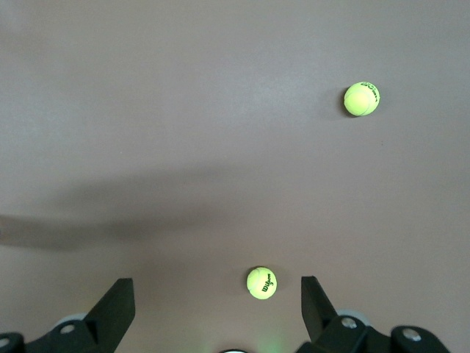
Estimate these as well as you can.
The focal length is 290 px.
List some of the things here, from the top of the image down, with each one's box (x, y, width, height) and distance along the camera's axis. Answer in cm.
yellow tennis ball: [344, 82, 36, 34], 55.6 cm
yellow tennis ball: [247, 267, 30, 32], 62.7 cm

